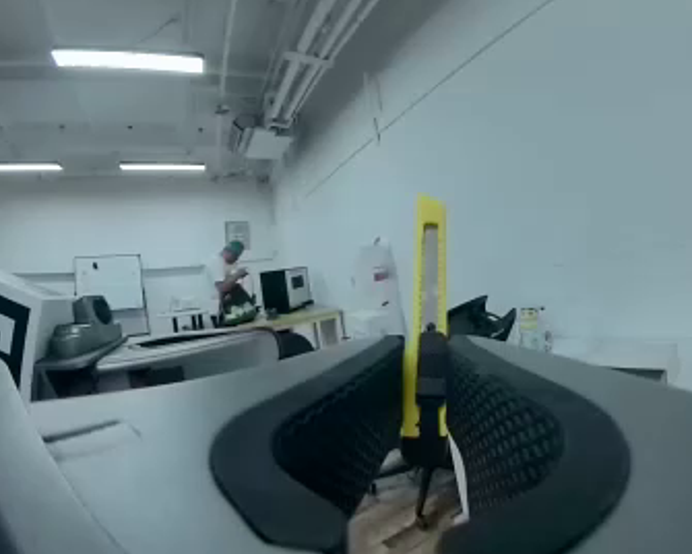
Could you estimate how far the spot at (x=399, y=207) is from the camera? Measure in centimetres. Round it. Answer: The distance from the camera to the spot at (x=399, y=207) is 209 cm.
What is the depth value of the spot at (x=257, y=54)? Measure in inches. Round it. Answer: Measured from the camera, the spot at (x=257, y=54) is 119 in away.
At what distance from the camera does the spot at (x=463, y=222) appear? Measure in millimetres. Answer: From the lens, the spot at (x=463, y=222) is about 1527 mm away.
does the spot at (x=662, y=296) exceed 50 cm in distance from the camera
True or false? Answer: True.
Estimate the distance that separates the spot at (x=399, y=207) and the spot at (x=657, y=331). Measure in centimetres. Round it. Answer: The actual distance between the spot at (x=399, y=207) and the spot at (x=657, y=331) is close to 166 cm.
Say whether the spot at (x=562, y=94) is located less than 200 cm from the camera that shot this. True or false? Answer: True.
